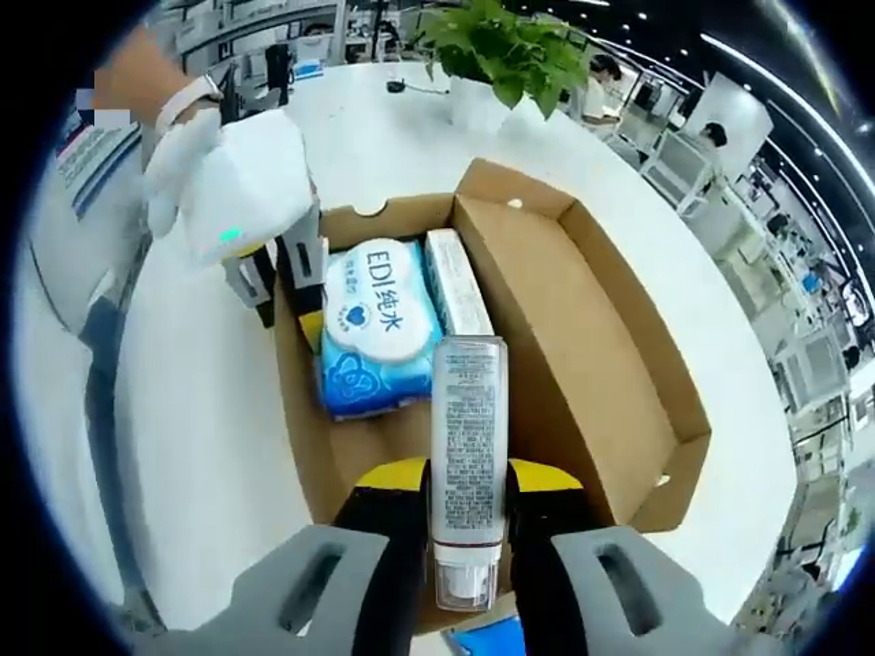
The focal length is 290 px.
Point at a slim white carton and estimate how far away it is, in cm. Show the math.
Pixel: (451, 280)
Endpoints: (430, 292), (474, 277)
Size in the image = √((474 − 430)² + (292 − 277)²) = 46 px
True size ≈ 3.6 cm
Distance = focal length × true size / size in the image = 290 × 3.6 / 46 = 22.7 cm
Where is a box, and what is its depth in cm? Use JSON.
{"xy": [624, 368], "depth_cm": 21.3}
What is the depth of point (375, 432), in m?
0.212
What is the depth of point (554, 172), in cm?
48.6
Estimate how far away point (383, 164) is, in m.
0.395
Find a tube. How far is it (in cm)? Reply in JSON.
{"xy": [466, 450], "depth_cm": 9.5}
